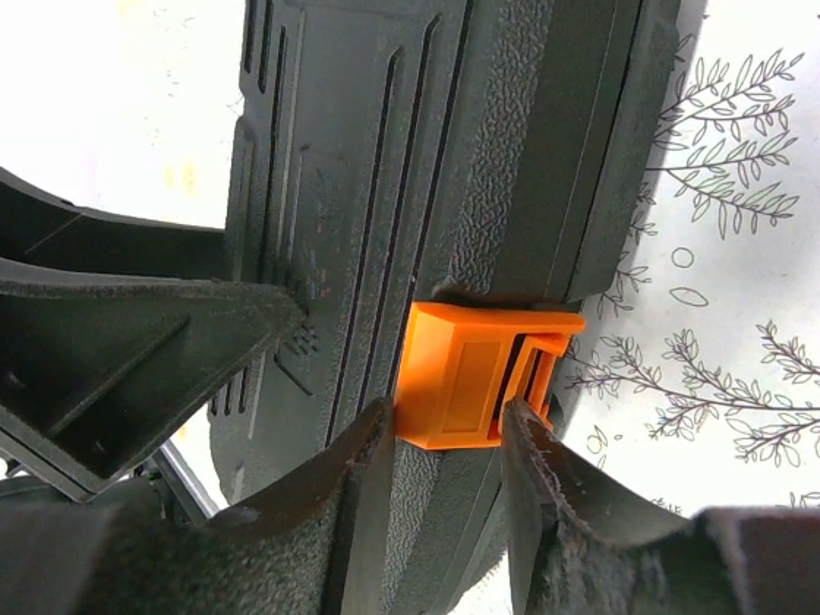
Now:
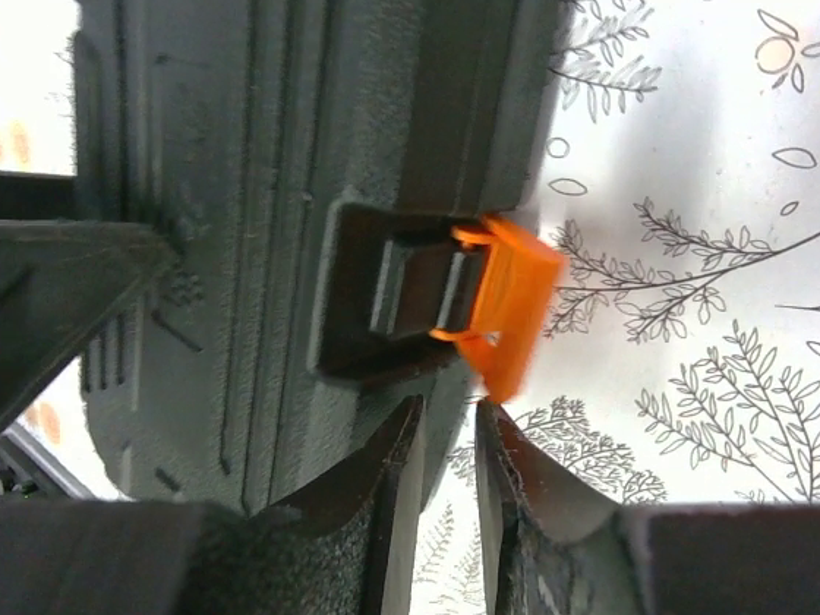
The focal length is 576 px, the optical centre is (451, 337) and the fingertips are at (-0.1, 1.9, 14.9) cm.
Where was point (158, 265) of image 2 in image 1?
[287, 322]
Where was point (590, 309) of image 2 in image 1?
[699, 419]
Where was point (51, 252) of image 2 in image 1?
[205, 307]
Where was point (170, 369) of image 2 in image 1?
[283, 407]
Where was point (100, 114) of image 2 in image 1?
[250, 185]
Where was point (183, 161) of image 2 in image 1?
[314, 233]
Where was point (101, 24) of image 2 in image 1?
[260, 113]
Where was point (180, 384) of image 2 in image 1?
[291, 421]
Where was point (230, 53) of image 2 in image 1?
[361, 151]
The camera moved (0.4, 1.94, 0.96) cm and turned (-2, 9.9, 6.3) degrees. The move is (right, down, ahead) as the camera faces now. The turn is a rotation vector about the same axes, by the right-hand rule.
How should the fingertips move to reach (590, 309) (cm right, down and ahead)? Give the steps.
Match in image 1: (699, 419)
Lens distortion: small
With the camera's turn undone = (699, 419) rotated by (2, -9.9, -6.3) degrees = (594, 374)
Disparity in y = 374 - 309 = 65 px
Pixels from centre = 374 - 337 = 37 px
Depth = (focal length × move down - pixels from centre × move ahead) / disparity = (576 × 1.94 - 37 × 0.96) / 65 = (1117.44 - 35.52) / 65 = 1081.92 / 65 = 16.6 cm
Right of the camera = (x - centre x) × depth / focal length = (590 - 451) × 16.6 / 576 = 4.0 cm
Down from the camera = (y - centre y) × depth / focal length = (309 - 337) × 16.6 / 576 = -0.8 cm
From the fingertips = (right, down, depth) - fingertips = (4.0, -0.8, 16.6) - (-0.1, 1.9, 14.9) = (4.1, -2.7, 1.7) cm
Between the fingers? no
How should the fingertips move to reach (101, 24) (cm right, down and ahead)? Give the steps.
Match in image 1: (260, 113)
Lens distortion: small
With the camera's turn undone = (260, 113) rotated by (2, -9.9, -6.3) degrees = (110, 100)
Disparity in y = 100 - 24 = 76 px
Pixels from centre = 100 - 337 = -237 px
Depth = (focal length × move down - pixels from centre × move ahead) / disparity = (576 × 1.94 - (-237) × 0.96) / 76 = (1117.44 - (-227.52)) / 76 = 1344.96 / 76 = 17.7 cm
Right of the camera ≈ -10.9 cm
Down from the camera ≈ -9.8 cm
From the fingertips = (right, down, depth) - fingertips = (-10.9, -9.8, 17.7) - (-0.1, 1.9, 14.9) = (-10.8, -11.7, 2.8) cm
Between the fingers? no
